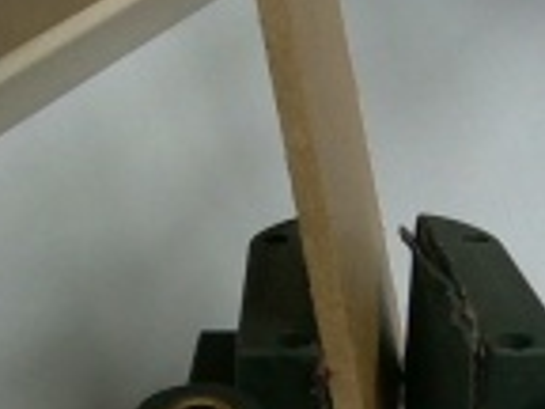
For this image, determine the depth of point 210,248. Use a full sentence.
The distance from the camera to point 210,248 is 7.1 inches.

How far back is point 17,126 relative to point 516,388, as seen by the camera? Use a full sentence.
The extra depth of point 17,126 over point 516,388 is 4.8 inches.

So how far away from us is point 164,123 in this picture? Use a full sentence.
In camera coordinates, point 164,123 has a depth of 7.9 inches.

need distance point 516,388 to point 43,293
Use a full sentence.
The distance from point 516,388 to point 43,293 is 4.7 inches.

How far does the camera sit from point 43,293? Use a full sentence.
Point 43,293 is at a depth of 6.8 inches.

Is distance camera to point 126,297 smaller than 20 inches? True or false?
True

